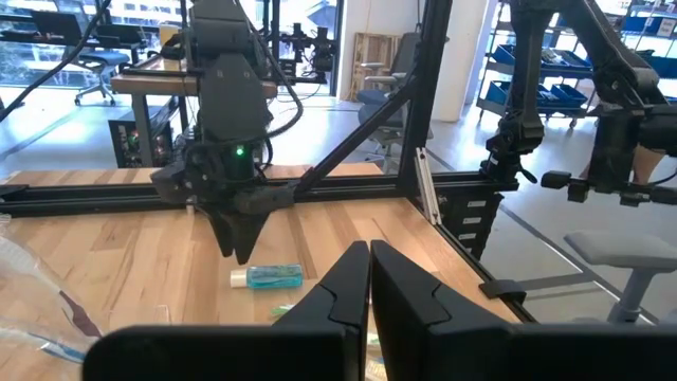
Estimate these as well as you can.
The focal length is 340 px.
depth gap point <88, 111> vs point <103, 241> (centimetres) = 316.7
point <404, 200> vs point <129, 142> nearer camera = point <404, 200>
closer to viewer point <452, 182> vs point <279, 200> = point <279, 200>
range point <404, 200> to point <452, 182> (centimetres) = 12.9
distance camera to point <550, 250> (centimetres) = 200.6
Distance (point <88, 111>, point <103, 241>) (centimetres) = 407.7
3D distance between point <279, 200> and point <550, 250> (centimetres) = 212.6
